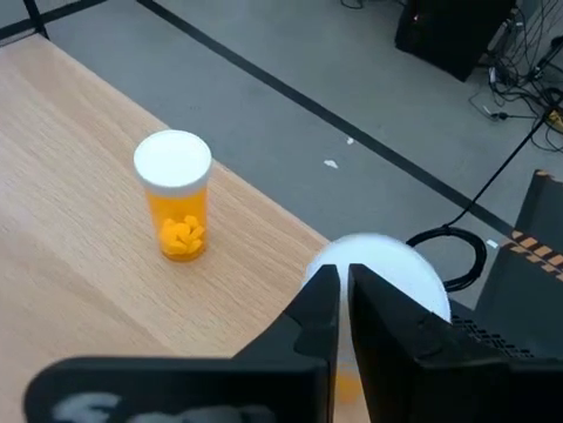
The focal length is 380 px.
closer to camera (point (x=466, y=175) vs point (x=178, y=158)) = point (x=178, y=158)
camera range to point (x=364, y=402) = 0.16 m
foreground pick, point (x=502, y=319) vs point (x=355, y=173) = point (x=502, y=319)
